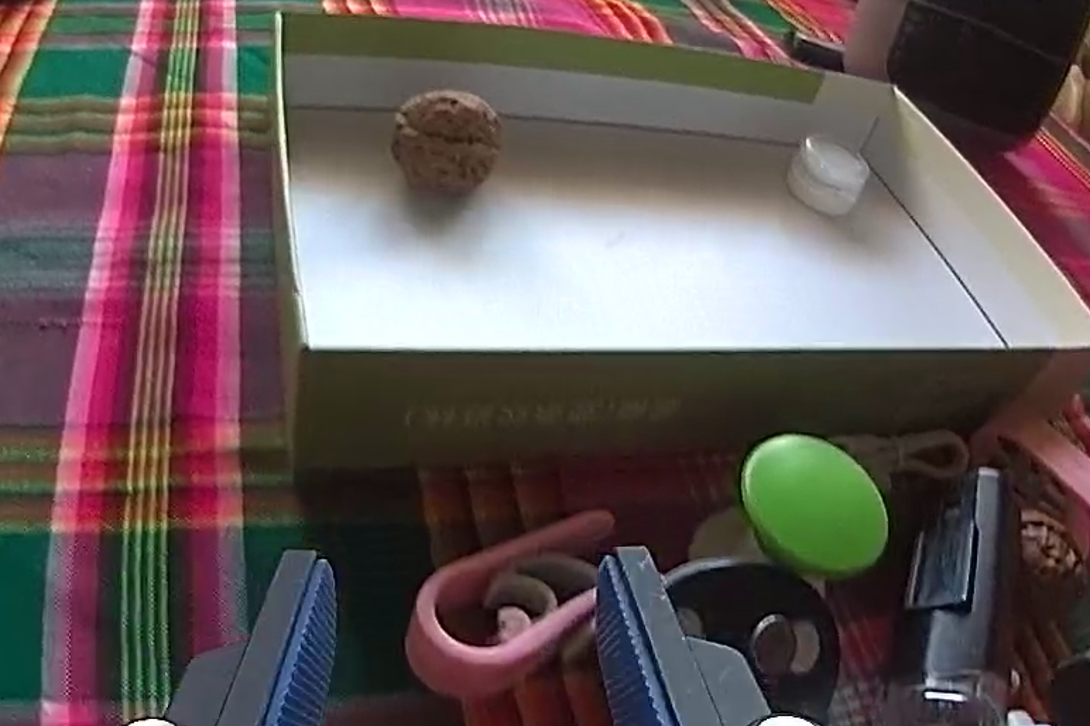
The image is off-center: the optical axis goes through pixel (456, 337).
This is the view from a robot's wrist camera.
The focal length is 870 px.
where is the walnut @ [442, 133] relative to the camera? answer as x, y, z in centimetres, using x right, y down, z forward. [-0.5, -6.0, 23.3]
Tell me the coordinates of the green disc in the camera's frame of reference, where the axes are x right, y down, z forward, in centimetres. [6.8, 2.9, 15.7]
